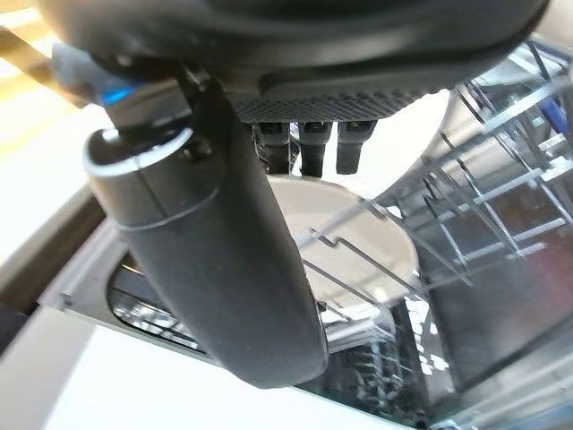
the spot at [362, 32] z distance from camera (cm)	4.4
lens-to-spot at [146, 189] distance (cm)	5.0
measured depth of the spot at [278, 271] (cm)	7.1
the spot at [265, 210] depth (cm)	6.6
